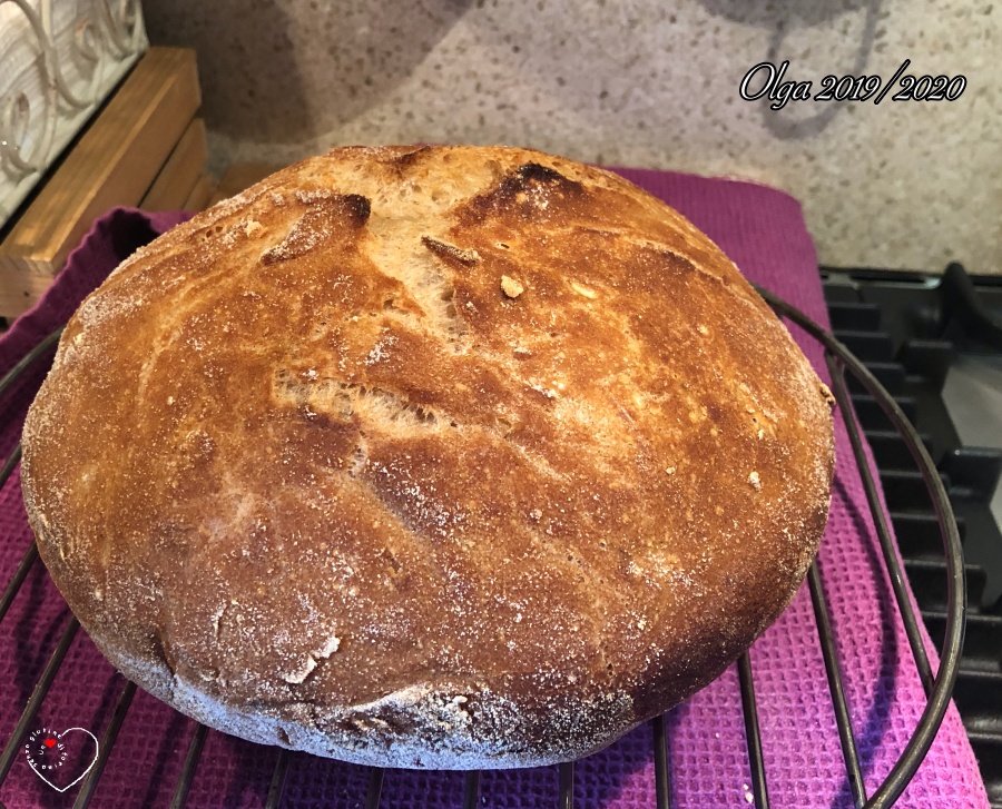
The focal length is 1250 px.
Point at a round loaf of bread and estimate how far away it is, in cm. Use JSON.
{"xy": [428, 459], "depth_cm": 36.6}
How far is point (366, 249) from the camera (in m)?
0.41
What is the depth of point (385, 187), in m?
0.44
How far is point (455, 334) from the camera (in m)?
0.39
